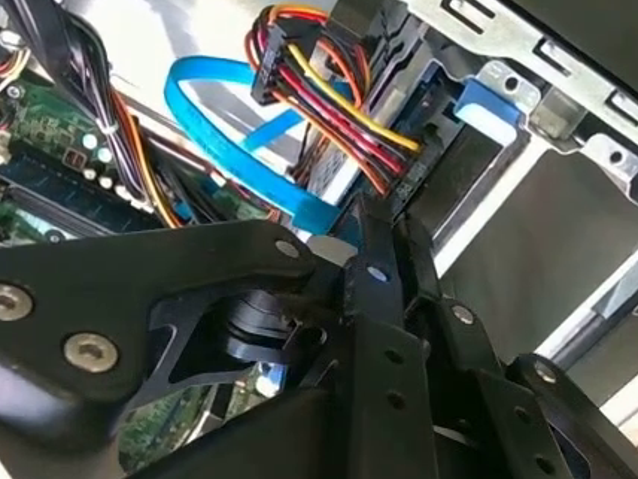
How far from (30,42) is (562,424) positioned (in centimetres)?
20.2

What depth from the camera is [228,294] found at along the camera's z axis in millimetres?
103

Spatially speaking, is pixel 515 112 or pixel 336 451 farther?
pixel 515 112

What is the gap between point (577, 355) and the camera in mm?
172

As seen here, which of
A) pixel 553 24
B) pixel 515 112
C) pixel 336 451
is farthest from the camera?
pixel 515 112

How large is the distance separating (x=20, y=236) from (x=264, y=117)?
0.160 m

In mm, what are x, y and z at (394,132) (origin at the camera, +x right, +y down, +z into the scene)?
(22, -30, 169)

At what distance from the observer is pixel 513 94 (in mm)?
152

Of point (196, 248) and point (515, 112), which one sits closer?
point (196, 248)

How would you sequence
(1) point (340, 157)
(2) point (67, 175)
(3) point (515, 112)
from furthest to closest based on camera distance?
1. (2) point (67, 175)
2. (1) point (340, 157)
3. (3) point (515, 112)

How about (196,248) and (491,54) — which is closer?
(196,248)

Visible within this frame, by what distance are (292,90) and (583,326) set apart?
110 millimetres

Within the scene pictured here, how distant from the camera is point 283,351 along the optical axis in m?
0.112

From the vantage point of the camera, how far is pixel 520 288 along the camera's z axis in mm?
249

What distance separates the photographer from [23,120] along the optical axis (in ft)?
1.039

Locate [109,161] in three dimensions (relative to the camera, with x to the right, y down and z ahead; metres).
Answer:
(-0.110, -0.041, 0.319)

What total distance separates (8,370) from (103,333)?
13 millimetres

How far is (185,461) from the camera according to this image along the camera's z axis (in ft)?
0.226

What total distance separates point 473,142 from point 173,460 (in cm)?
12.5

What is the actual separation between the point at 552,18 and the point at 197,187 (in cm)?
18.6

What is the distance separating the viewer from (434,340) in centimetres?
12.3

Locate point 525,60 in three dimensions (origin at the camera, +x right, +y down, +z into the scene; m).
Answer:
(0.048, -0.042, 0.138)

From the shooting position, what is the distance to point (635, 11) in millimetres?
126
